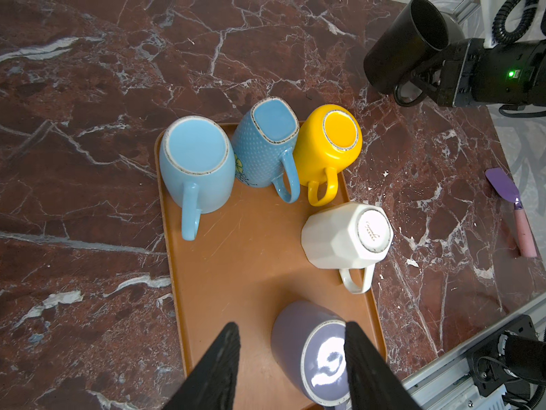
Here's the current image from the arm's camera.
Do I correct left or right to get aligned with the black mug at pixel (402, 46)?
right
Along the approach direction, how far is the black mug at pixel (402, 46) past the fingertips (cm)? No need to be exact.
33
